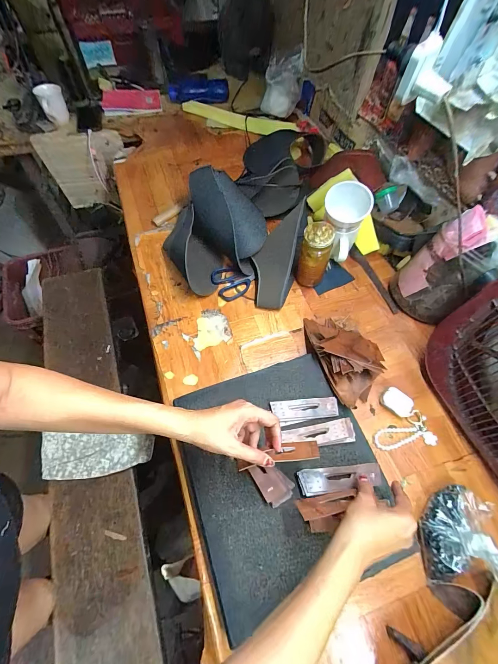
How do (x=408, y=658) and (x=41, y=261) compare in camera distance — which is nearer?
(x=408, y=658)

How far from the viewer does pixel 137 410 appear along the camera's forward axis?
0.36 m

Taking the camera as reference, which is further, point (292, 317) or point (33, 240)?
point (33, 240)

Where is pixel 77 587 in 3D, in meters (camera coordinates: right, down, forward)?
(-0.358, 0.531, 0.610)

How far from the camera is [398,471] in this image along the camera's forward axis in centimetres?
49.7

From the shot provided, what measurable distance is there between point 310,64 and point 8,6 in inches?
41.07

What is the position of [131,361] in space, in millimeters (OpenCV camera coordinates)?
(-470, 118, 1173)

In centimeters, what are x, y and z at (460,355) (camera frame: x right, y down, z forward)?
(34.9, 3.9, 48.4)

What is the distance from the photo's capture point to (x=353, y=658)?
38.5 cm

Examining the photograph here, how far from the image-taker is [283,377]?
0.54 metres

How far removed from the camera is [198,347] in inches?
23.48

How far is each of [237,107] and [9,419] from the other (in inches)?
48.35

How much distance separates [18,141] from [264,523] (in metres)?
1.33

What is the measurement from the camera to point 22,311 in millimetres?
1275

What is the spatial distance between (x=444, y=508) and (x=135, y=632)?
2.088 ft

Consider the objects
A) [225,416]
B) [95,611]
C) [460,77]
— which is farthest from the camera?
[95,611]

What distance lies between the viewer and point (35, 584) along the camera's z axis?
1.940 ft

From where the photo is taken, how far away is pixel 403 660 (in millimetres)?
381

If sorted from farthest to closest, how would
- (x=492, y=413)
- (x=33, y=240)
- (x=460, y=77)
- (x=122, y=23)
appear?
1. (x=33, y=240)
2. (x=122, y=23)
3. (x=460, y=77)
4. (x=492, y=413)

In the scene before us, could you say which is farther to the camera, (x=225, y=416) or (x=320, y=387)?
(x=320, y=387)

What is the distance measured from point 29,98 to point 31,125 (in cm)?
24.8

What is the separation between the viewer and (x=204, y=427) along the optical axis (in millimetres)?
372

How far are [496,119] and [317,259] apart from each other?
0.36 meters
